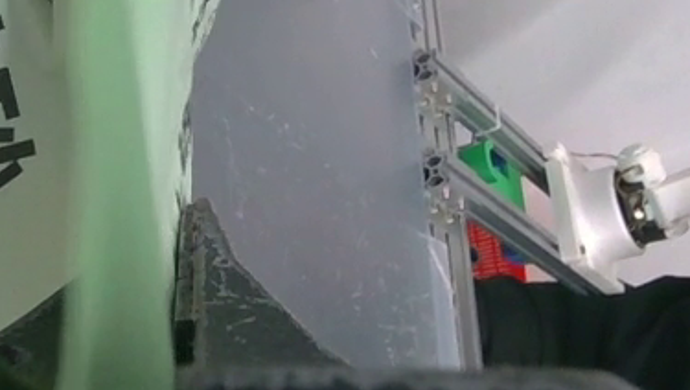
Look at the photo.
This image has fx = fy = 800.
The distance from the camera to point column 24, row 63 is 15.9 cm.
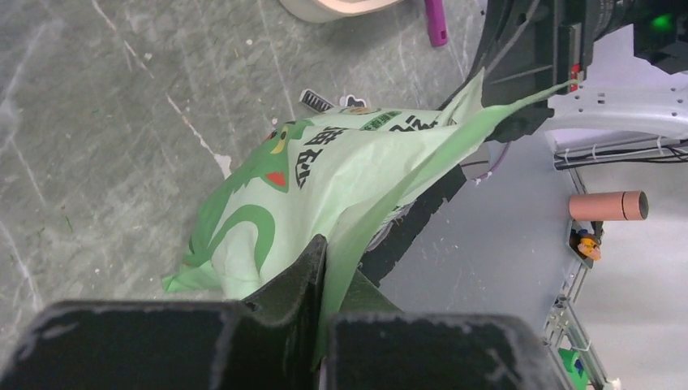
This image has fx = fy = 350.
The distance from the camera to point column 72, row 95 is 30.7 cm.
